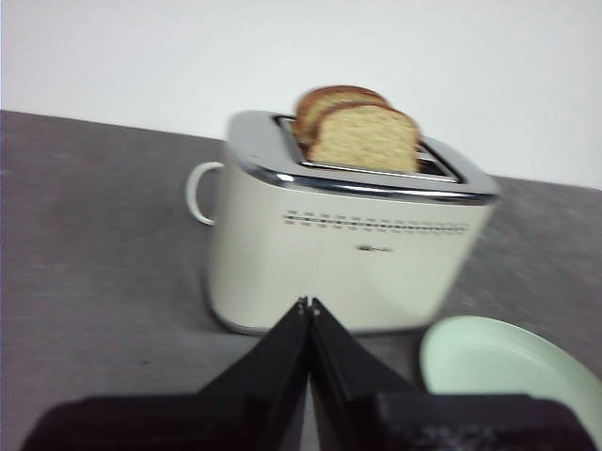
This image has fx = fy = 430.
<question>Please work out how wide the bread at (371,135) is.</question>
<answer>~5.4cm</answer>
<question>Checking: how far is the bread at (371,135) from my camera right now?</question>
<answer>~36.8cm</answer>
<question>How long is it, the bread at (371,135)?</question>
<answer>~9.3cm</answer>
